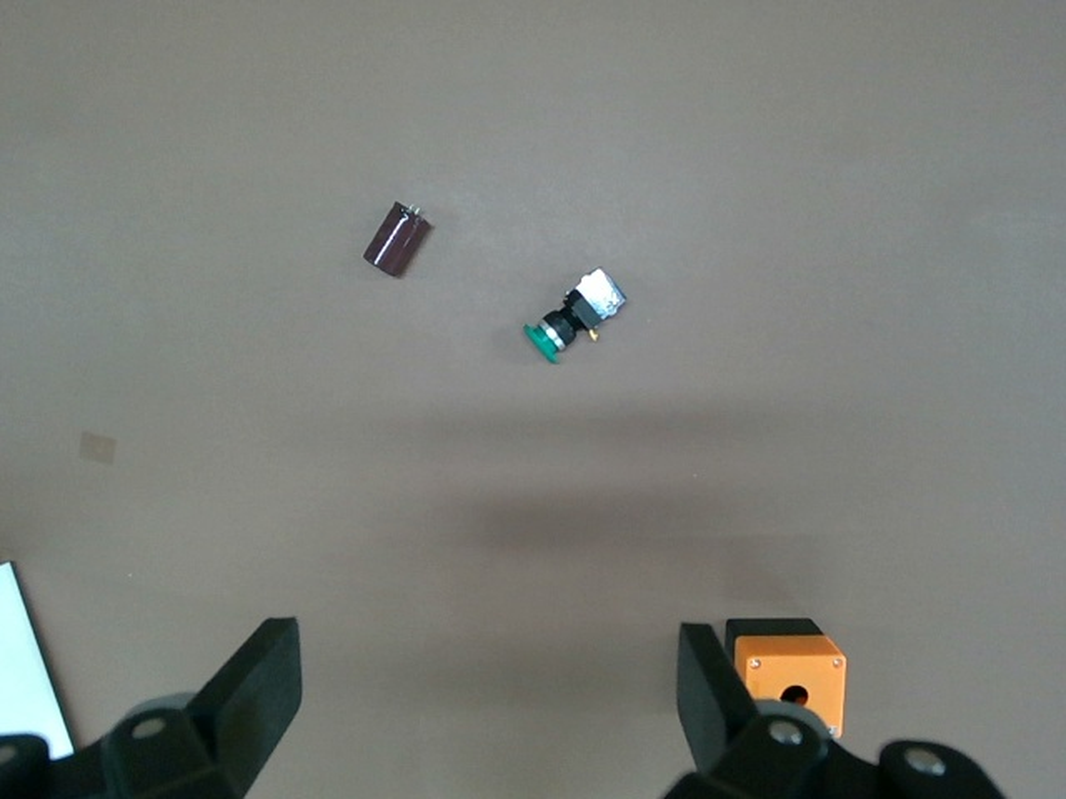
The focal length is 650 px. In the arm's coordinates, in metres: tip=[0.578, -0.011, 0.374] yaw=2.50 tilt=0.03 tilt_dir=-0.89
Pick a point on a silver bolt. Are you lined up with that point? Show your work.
Silver bolt: pixel (920, 758)
Going straight down, the gripper lands at: (533, 424)
Gap right in the picture ≈ 0.070 m
Gap up in the picture ≈ 0.012 m (measured parallel to the ground, though from here the point appears below the landing spot)
Picture right, in the arm's axes = (cos(yaw), sin(yaw)) = (cos(2.50), sin(2.50)) = (-0.801, 0.598)
Picture up, in the arm's axes = (-sin(yaw), cos(yaw)) = (-0.598, -0.801)
Move = gap right · picture right + gap up · picture up = 0.070 · (-0.801, 0.598) + 0.012 · (-0.598, -0.801) = (-0.063, 0.032) m
New position = tip + move = (0.578, -0.011) + (-0.063, 0.032) = (0.515, 0.021) m
Length of the move = √((-0.063)² + 0.032²) = 0.071 m
Lined up (within 0.02 m)? 0.071 ≥ 0.02, so no
